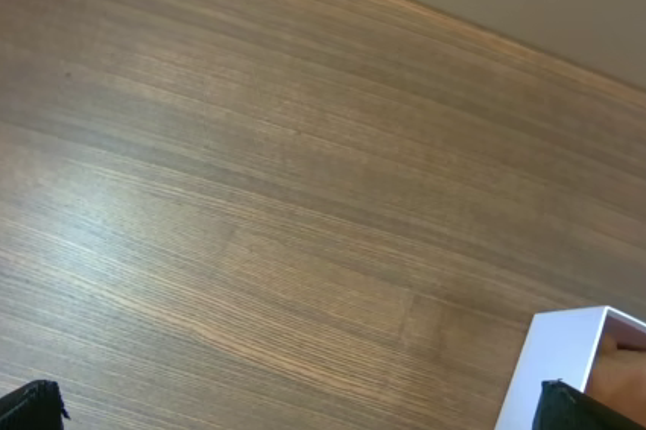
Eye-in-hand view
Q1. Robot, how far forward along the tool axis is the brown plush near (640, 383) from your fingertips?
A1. Roughly 19.3cm.

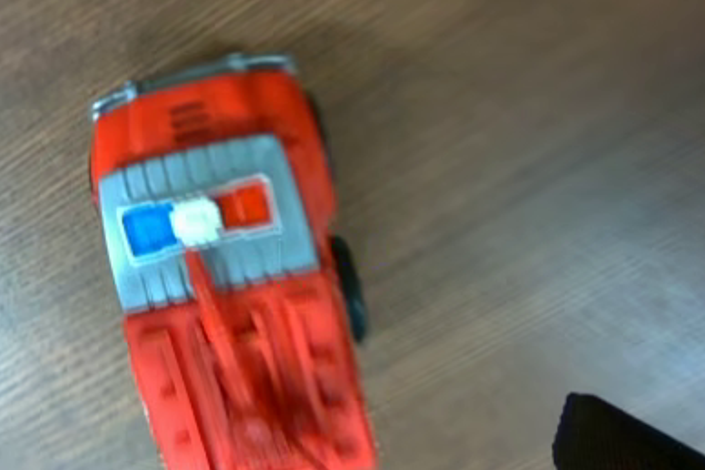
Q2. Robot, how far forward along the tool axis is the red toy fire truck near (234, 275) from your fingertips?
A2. Roughly 3.0cm.

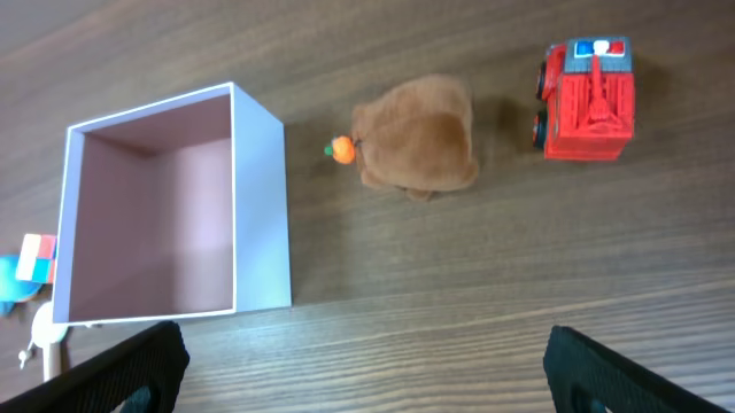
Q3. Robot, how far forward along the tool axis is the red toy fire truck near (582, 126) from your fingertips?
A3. Roughly 18.1cm.

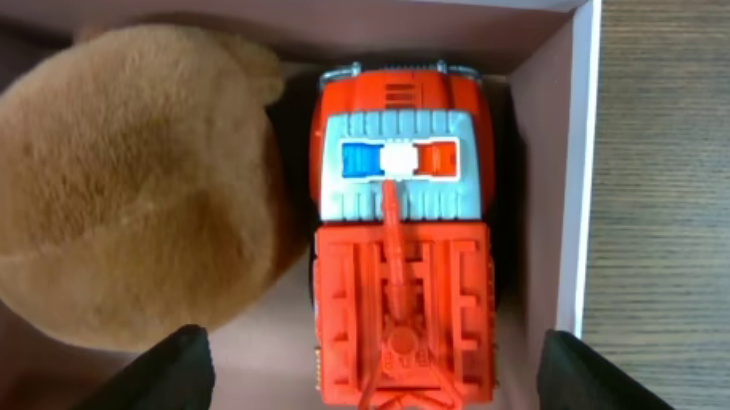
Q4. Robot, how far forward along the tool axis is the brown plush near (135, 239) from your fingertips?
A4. Roughly 3.3cm.

